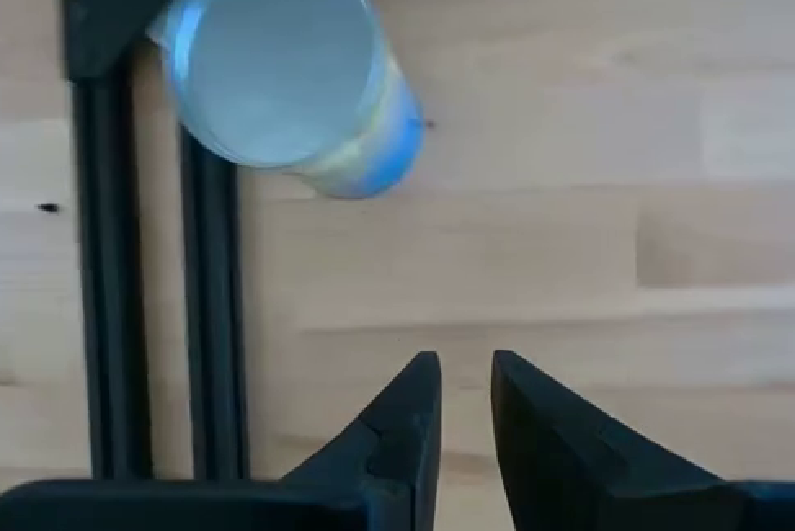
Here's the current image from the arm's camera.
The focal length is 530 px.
### What's the forward offset of the black rail at 115,276 from the fingertips along the tool axis? In cm, please.
14.5

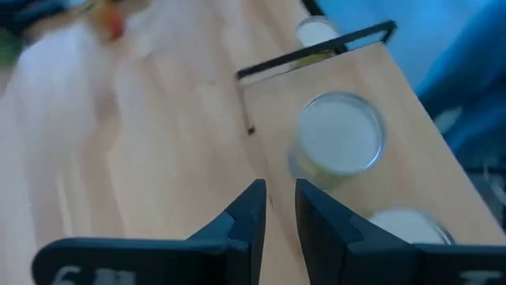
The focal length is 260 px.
### What's the forward offset of the can at 340,135 from the fingertips along the tool axis? In cm, please.
9.5

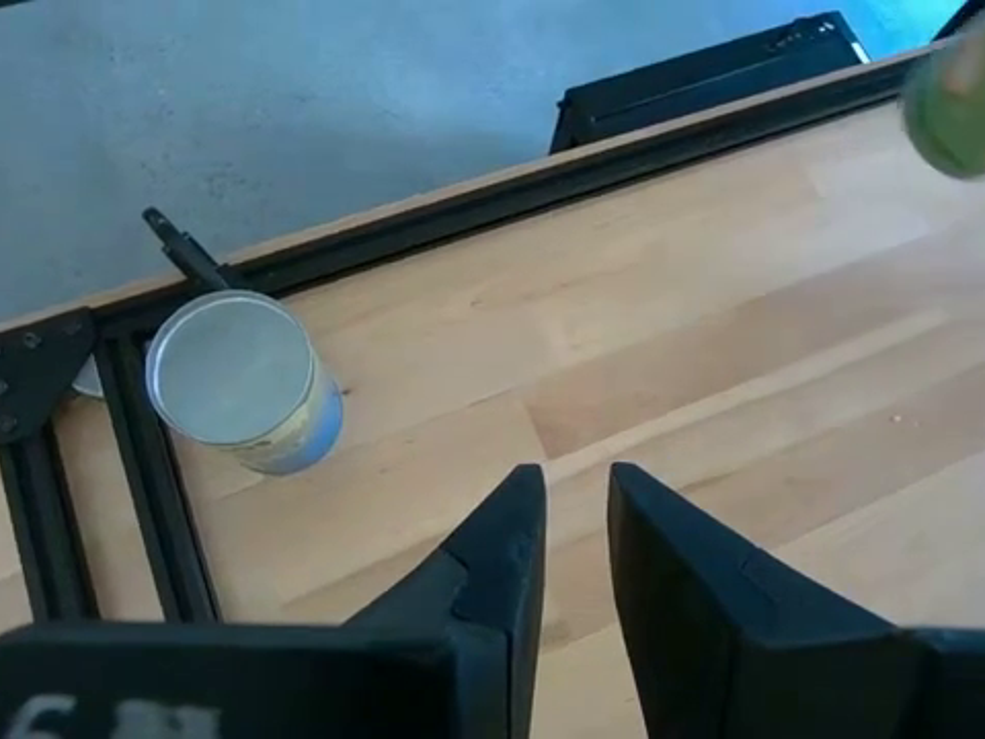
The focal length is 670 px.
### What's the forward offset of the blue-sided can at 241,380 from the fingertips along the tool axis? In cm, please.
16.6

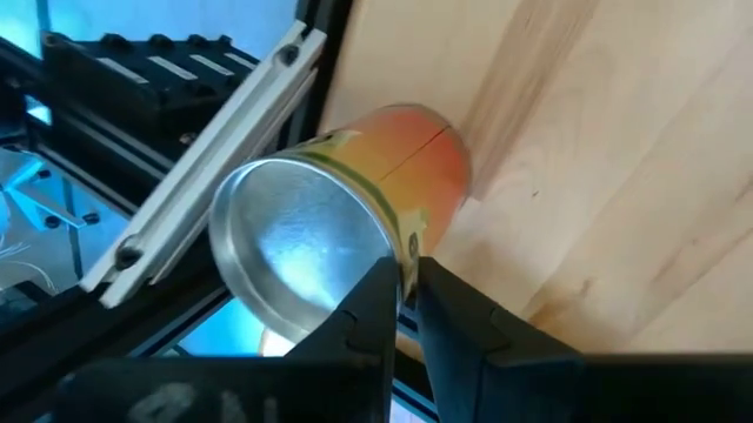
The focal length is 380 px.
### What's the forward offset of the orange can at 341,212 from the fingertips along the tool axis? In cm, please.
0.5

